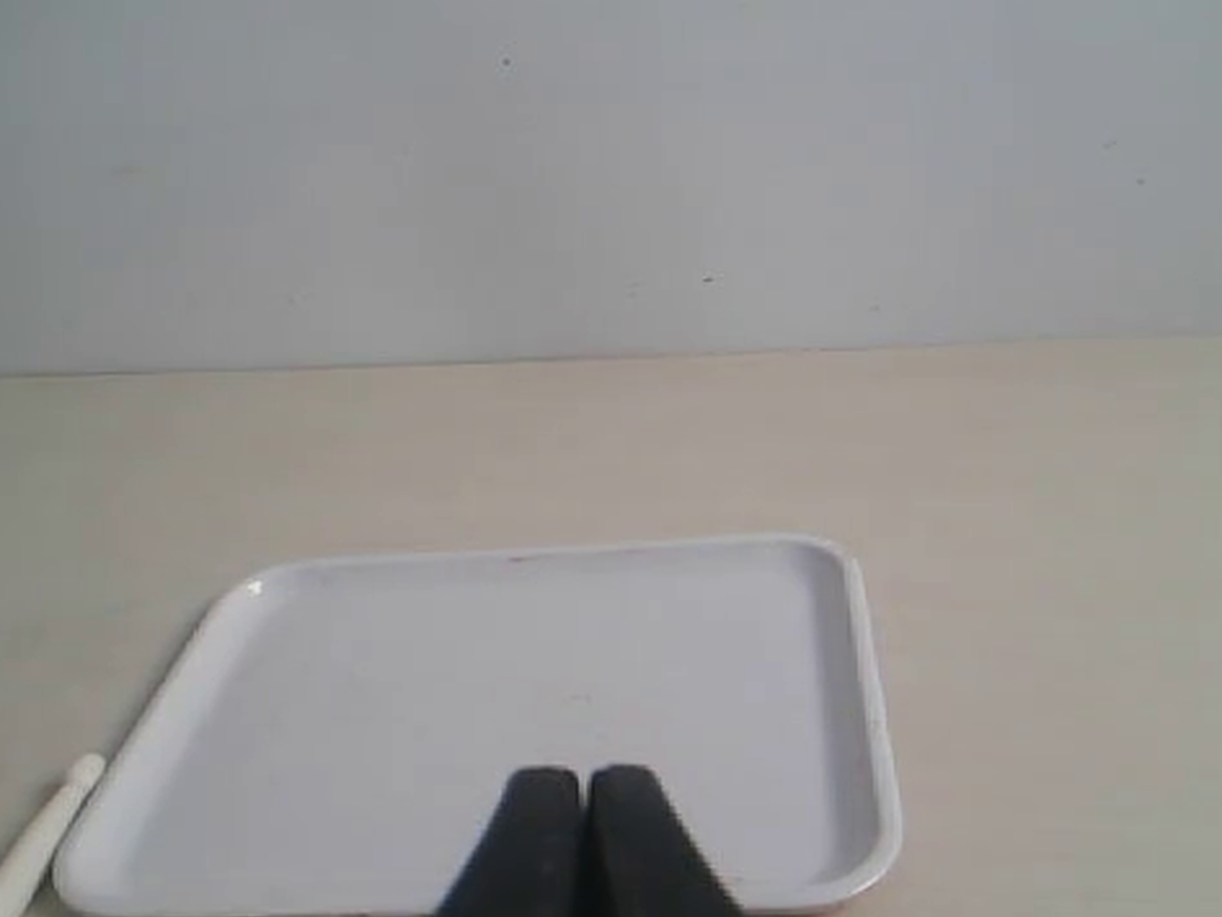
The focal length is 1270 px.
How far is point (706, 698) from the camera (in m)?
0.441
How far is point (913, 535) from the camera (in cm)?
51.9
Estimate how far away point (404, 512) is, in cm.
59.5
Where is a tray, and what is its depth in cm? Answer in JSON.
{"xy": [311, 771], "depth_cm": 43.7}
